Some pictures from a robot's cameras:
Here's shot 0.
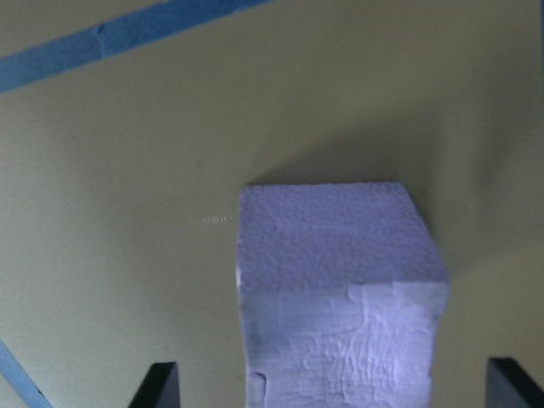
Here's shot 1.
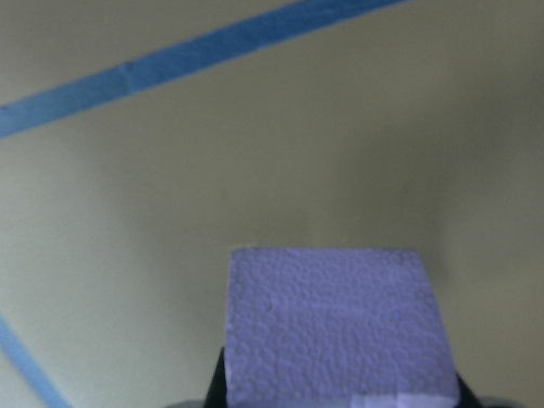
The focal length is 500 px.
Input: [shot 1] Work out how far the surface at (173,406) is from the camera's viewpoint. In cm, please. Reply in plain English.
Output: From the look of it, the surface at (173,406) is 24.0cm from the camera.
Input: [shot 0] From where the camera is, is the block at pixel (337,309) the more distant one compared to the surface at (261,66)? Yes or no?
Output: no
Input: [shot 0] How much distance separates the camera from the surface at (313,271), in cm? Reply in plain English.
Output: The camera depth at the surface at (313,271) is 14.2cm.
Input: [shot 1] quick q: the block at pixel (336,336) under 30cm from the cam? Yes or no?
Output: yes
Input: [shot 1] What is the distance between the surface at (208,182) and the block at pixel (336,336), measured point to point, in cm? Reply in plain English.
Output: From the surface at (208,182) to the block at pixel (336,336) it is 7.6cm.
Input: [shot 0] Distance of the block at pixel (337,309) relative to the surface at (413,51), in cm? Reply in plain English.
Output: The segment joining the surface at (413,51) and the block at pixel (337,309) has a length of 8.9cm.
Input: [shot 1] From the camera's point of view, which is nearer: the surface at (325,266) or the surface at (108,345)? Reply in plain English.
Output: Between the surface at (325,266) and the surface at (108,345), the one more in the foreground is the surface at (325,266).
